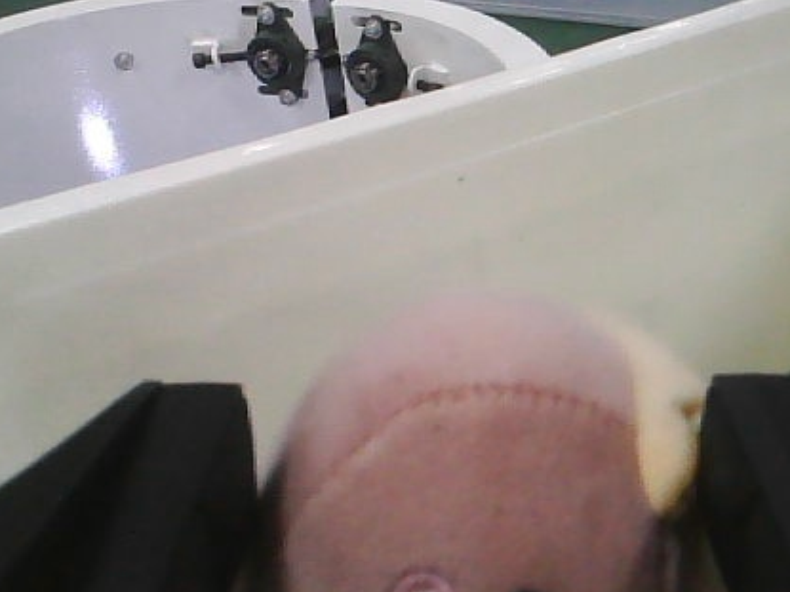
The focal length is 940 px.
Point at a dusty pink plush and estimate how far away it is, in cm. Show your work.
Position in the image: (473, 554)
Edge pixels: (278, 496), (644, 496)
Span in pixels = 644 - 278 = 366 px
Real span ≈ 3.9 cm
Depth = focal length · real span / span in pixels = 940 · 3.9 / 366 = 10.0 cm
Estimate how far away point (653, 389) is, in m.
0.108
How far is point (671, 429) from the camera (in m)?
0.105
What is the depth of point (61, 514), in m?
0.081
